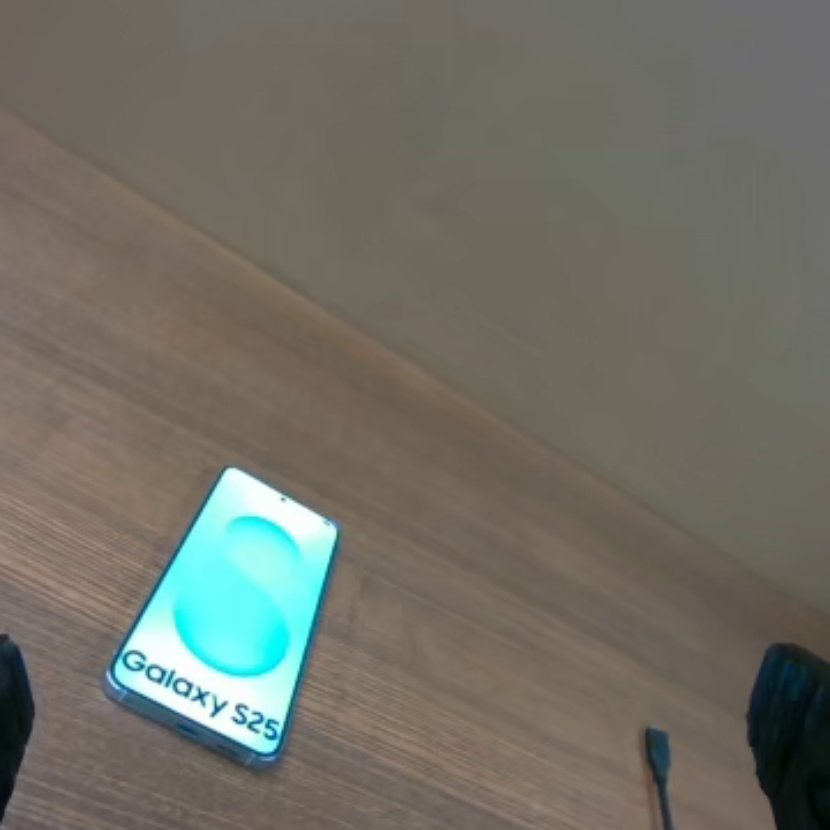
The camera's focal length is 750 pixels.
Which side of the fingers is the phone seen at (208, 660) on, and how far over, in cm? Answer in JSON. Positive means right. Answer: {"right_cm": -7.3}
Along the line the hand is pointing, how far ahead of the fingertips does the phone seen at (208, 660) lie, in cm? Answer in JSON. Answer: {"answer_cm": 14.1}
